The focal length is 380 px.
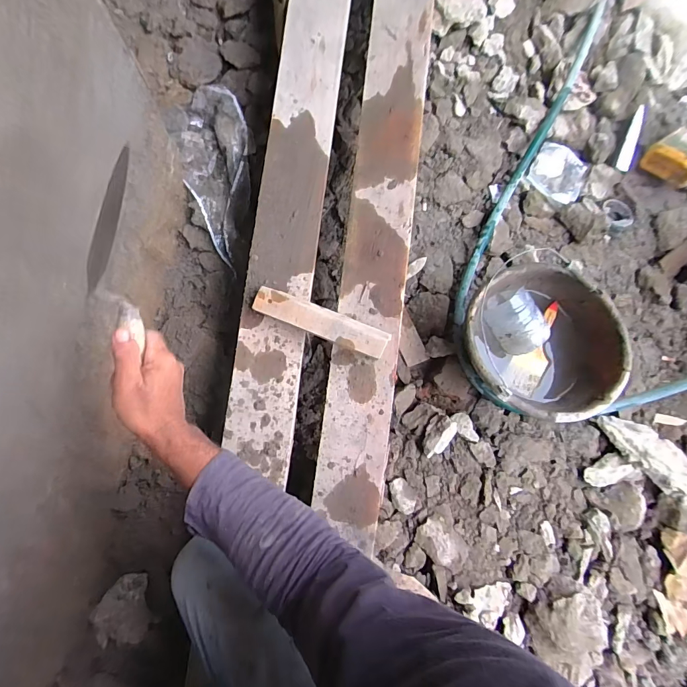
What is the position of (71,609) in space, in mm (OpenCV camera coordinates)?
(-466, 457, 657)

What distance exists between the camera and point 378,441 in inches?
24.28

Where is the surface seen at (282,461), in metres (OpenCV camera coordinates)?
(-0.101, 0.195, 0.633)

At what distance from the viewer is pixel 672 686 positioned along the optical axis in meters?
0.734

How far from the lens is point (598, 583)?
761 mm

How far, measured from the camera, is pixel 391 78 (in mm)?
672

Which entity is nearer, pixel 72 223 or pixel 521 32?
pixel 72 223

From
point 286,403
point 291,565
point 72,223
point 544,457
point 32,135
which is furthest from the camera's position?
point 544,457

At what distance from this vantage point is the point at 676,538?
2.634 ft

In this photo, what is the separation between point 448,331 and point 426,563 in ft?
1.501

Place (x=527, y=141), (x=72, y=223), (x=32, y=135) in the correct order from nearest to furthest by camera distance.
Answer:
1. (x=32, y=135)
2. (x=72, y=223)
3. (x=527, y=141)

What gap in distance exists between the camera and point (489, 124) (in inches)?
34.79

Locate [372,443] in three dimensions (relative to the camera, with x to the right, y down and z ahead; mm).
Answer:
(46, 162, 618)

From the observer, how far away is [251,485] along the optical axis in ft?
1.316

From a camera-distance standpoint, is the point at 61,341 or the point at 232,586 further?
the point at 61,341

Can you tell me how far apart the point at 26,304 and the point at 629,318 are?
1195 millimetres

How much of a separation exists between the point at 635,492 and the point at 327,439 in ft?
2.335

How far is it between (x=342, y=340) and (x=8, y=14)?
0.497 metres

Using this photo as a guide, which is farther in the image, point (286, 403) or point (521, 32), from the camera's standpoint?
point (521, 32)

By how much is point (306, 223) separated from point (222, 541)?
1.639ft

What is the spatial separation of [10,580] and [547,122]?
4.193ft

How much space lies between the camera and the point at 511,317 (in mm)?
682

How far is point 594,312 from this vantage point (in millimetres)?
693
